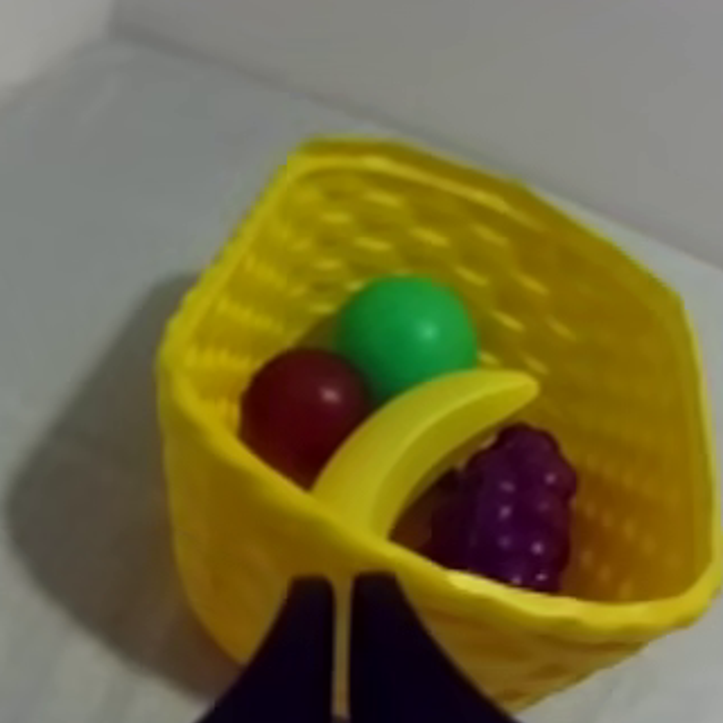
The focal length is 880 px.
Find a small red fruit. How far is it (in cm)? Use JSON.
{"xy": [308, 410], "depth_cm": 34.5}
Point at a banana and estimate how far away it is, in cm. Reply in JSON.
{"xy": [421, 437], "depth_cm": 30.8}
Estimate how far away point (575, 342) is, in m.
0.391
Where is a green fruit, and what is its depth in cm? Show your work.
Pixel: (407, 330)
Edges: (343, 356), (464, 306)
Span in the image = sqrt((464 - 343)^2 + (356 - 306)^2) = 131 px
Physical span ≈ 5.8 cm
Distance from the camera = focal length * physical span / span in the image = 880 * 5.8 / 131 = 39.0 cm
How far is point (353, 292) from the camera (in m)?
0.407
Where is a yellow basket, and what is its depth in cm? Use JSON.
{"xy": [604, 355], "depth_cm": 37.5}
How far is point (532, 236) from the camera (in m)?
0.393
